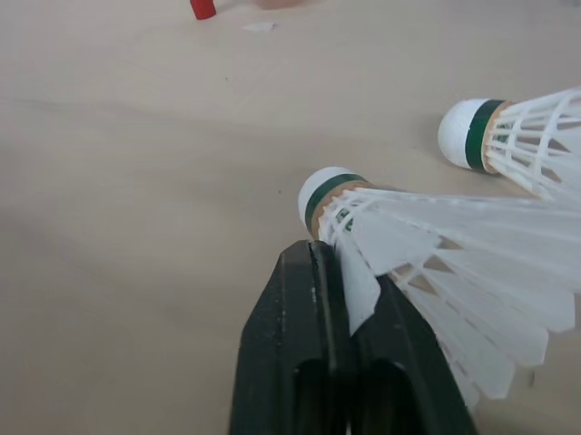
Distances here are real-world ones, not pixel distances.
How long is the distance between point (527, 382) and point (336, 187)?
7.6 centimetres

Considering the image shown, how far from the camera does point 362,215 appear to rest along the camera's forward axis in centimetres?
9.7

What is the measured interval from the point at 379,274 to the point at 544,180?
90mm

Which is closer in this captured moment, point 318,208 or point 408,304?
point 408,304

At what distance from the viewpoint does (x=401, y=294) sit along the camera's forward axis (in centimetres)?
6.9

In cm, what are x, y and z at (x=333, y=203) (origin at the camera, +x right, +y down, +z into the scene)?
(1.3, -0.5, 10.9)

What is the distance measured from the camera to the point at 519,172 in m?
0.13

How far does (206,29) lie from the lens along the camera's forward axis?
0.32 metres

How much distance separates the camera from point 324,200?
115 millimetres

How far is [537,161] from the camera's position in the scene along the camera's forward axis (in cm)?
12.4

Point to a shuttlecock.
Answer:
(428,264)

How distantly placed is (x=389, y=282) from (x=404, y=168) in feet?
0.35

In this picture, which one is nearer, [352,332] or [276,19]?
[352,332]

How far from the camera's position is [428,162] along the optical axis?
168 mm

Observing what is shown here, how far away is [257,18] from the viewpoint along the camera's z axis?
1.034 feet

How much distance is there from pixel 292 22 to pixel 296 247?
0.27m

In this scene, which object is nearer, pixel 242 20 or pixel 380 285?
pixel 380 285

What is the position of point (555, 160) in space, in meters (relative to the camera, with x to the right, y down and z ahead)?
(0.089, -0.020, 0.119)
